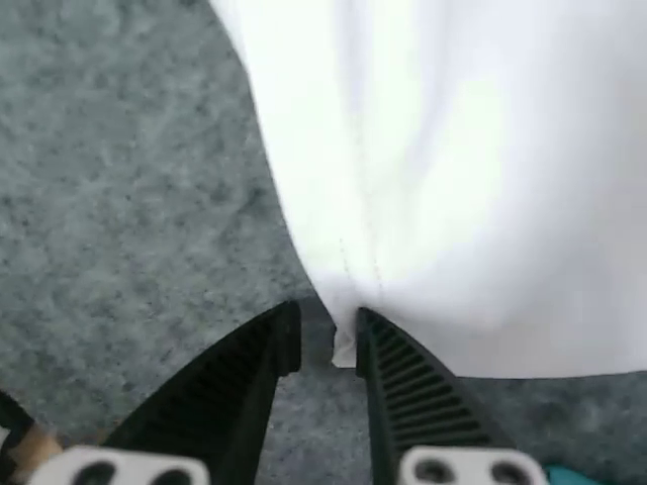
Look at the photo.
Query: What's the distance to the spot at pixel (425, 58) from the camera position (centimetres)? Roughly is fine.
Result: The distance between the lens and the spot at pixel (425, 58) is 9cm.
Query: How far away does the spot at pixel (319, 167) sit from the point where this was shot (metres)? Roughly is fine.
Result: The estimated depth of the spot at pixel (319, 167) from the camera is 0.10m.
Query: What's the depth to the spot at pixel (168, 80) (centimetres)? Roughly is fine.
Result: The spot at pixel (168, 80) appears at a camera distance of 10cm.
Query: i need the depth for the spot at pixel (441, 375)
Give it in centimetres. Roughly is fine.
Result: The spot at pixel (441, 375) appears at a camera distance of 10cm.
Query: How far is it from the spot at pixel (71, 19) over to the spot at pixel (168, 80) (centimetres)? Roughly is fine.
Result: In the real scene, the spot at pixel (71, 19) and the spot at pixel (168, 80) are separated by 2cm, point to point.
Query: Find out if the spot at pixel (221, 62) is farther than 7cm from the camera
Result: yes
